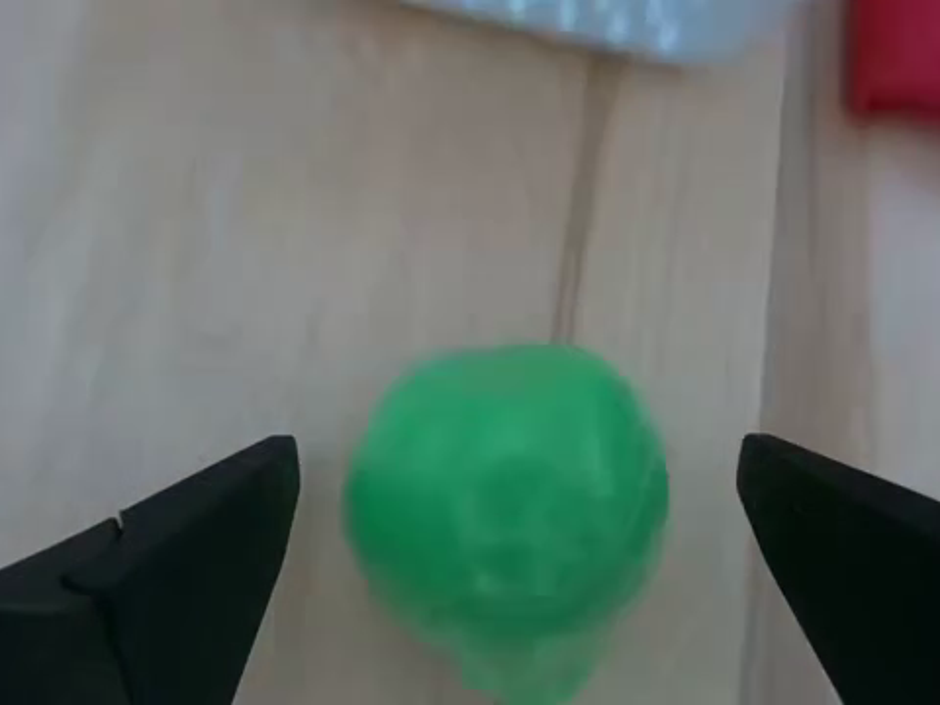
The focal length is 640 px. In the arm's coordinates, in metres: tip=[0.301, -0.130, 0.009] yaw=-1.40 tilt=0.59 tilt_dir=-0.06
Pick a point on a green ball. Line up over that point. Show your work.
Green ball: pixel (510, 504)
Spot straight below the gripper: (526, 470)
Error right in the image ≈ -0.006 m
Error up in the image ≈ -0.006 m
Image right, in the arm's axes = (cos(yaw), sin(yaw)) = (cos(-1.40), sin(-1.40)) = (0.170, -0.985)
Image up, in the arm's axes = (-sin(yaw), cos(yaw)) = (0.985, 0.170)
Move = error right × image right + error up × image up = -0.006 × (0.170, -0.985) + (-0.006) × (0.985, 0.170) = (-0.007, 0.005) m
Goal = tip + move = (0.301, -0.130) + (-0.007, 0.005) = (0.294, -0.125) m
Length of the move = √((-0.007)² + 0.005²) = 0.009 m
Lined up to begin with (within 0.02 m)? 0.009 < 0.02, so yes
